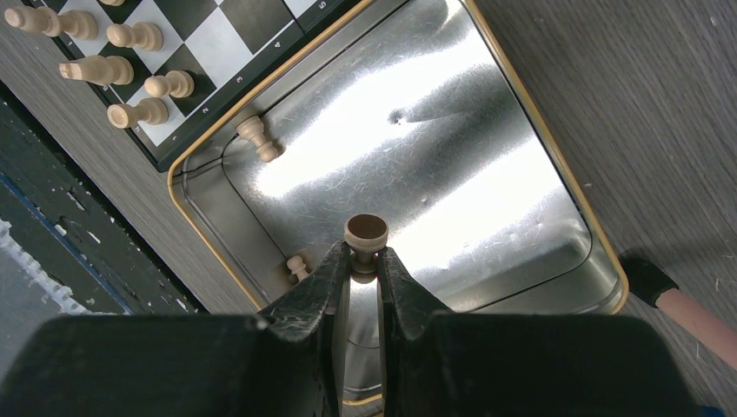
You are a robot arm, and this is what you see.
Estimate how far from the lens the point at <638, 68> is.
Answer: It's roughly 18.8 centimetres from the lens.
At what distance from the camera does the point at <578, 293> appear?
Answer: I'd say 23.2 centimetres.
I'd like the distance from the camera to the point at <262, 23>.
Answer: Looks like 20.6 centimetres.
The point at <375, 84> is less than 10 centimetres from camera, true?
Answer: No.
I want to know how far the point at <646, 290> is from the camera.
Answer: The camera is 20.1 centimetres from the point at <646, 290>.
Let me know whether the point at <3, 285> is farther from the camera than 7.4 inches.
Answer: Yes.
